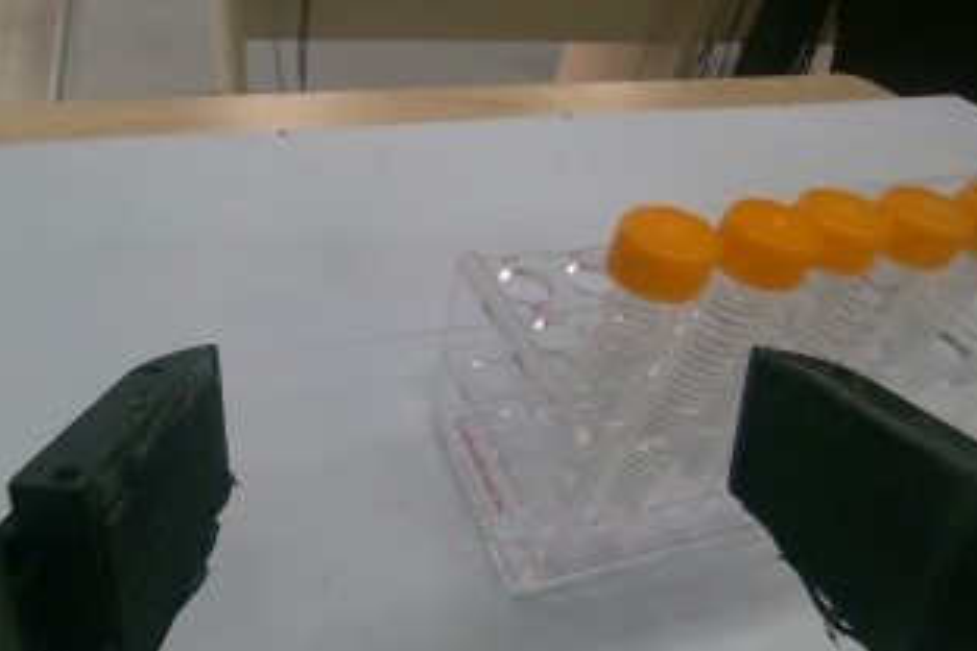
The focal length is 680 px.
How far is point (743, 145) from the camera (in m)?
0.472
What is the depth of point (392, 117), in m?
0.489
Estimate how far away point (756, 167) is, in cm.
45.0
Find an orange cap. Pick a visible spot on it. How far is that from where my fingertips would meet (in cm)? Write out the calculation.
Where the fingertips would meet: at (470, 387), depth ≈ 11.2 cm
Orange cap: at (665, 242), depth ≈ 13.5 cm
Forward = object depth − fingertip depth = 13.5 − 11.2 = 2.3 cm
Right of the fingertips ≈ 4.1 cm
Down from the fingertips ≈ -2.8 cm
Distance = √(forward² + right² + down²) = √(2.3² + 4.1² + (-2.8)²) = 5.5 cm
